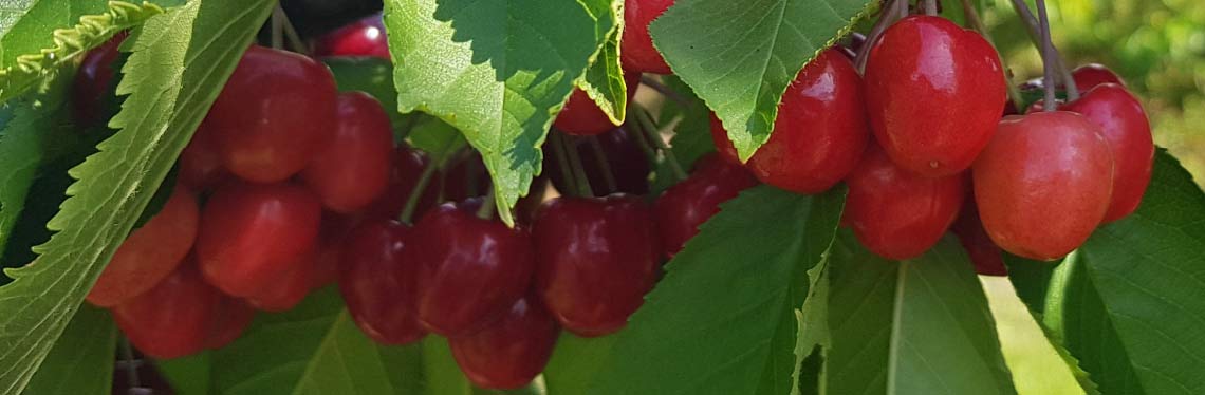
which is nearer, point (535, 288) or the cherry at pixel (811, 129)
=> The cherry at pixel (811, 129)
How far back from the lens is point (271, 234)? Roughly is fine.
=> 32 cm
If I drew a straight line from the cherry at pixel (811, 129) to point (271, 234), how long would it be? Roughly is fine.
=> 10 cm
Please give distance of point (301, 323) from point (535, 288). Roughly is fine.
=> 6 cm
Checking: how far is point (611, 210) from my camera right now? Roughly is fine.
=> 36 cm
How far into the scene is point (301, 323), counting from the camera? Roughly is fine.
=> 39 cm
